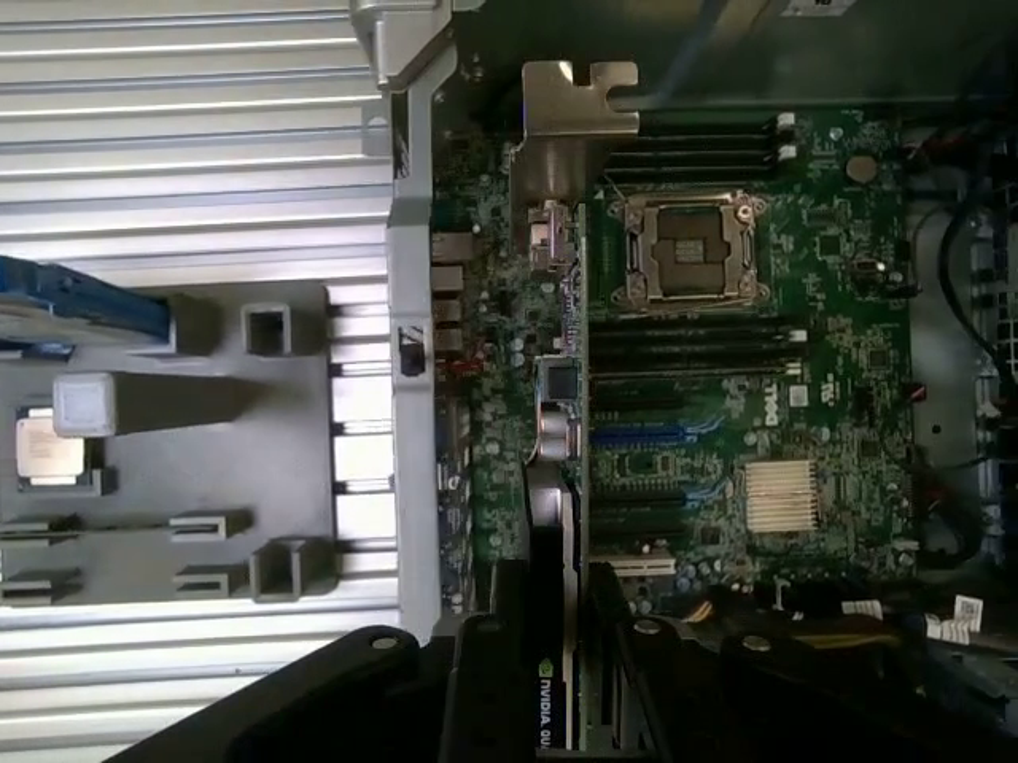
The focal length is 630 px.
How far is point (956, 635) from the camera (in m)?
0.342
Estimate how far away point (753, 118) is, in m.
0.396
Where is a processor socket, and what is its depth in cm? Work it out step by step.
Location: (691, 245)
Opposite edges: (629, 251), (755, 248)
Apparent span = √((755 - 629)² + (251 - 248)²) = 126 px
Actual span ≈ 7.9 cm
Depth = focal length · actual span / apparent span = 630 · 7.9 / 126 = 39.5 cm
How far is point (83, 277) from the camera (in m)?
0.305
